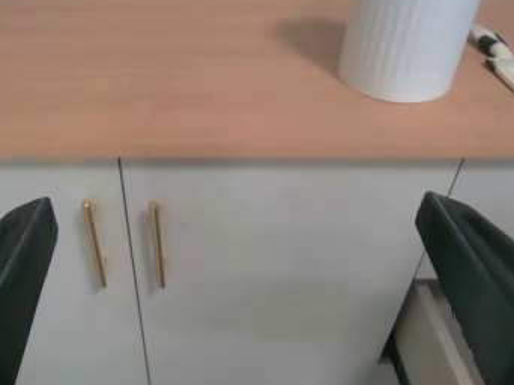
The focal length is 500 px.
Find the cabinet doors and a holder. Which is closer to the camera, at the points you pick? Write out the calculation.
Cabinet doors: pixel (122, 274), depth ~ 68.7 cm
Holder: pixel (408, 26), depth ~ 55.3 cm
Comparison: 55.3 < 68.7
Answer: holder
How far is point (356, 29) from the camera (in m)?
0.607
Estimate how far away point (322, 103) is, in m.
0.603
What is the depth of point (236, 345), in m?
0.824
